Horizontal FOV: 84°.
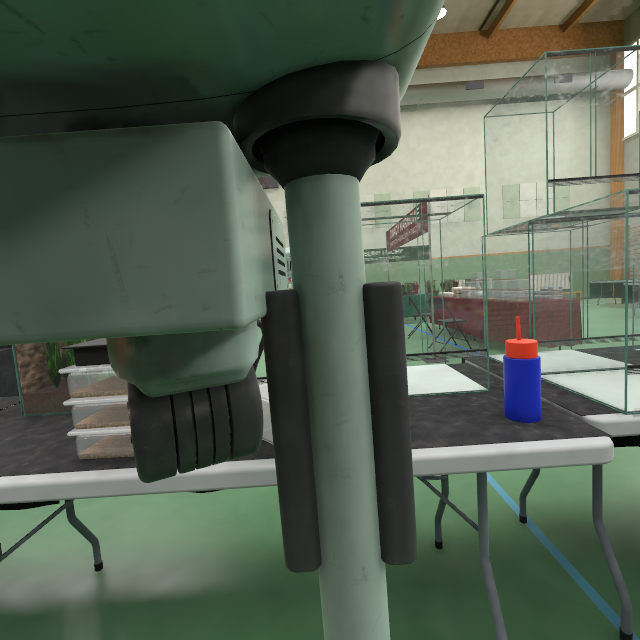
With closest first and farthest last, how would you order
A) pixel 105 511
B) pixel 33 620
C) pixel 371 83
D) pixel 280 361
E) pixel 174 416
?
1. pixel 371 83
2. pixel 280 361
3. pixel 174 416
4. pixel 33 620
5. pixel 105 511

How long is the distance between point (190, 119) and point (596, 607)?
1.740m

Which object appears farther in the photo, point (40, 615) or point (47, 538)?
point (47, 538)

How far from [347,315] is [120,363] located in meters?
0.201

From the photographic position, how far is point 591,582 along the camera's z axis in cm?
126.1

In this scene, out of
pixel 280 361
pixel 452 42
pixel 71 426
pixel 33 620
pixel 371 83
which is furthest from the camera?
pixel 452 42

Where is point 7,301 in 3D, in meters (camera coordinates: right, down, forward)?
(-0.121, -0.007, 0.138)

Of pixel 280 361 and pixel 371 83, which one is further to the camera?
pixel 280 361

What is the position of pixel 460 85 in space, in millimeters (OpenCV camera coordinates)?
(4782, -7981, 12058)

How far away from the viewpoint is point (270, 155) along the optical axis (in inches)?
7.31

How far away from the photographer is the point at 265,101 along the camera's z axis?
163 millimetres

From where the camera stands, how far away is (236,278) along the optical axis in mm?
138

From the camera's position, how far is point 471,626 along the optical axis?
113.3 centimetres

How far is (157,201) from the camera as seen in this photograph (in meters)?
0.134

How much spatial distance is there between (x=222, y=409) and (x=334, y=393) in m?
0.148

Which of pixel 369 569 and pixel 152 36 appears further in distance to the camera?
pixel 369 569

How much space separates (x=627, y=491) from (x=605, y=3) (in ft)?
54.383

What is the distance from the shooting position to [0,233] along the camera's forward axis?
0.135 meters

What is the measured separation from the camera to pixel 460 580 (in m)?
1.308

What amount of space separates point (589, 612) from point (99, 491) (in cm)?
152.0

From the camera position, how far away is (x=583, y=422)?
0.859 meters

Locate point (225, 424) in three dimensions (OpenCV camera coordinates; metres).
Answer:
(-0.082, 0.090, 0.306)

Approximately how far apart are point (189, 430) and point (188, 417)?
1.1 centimetres
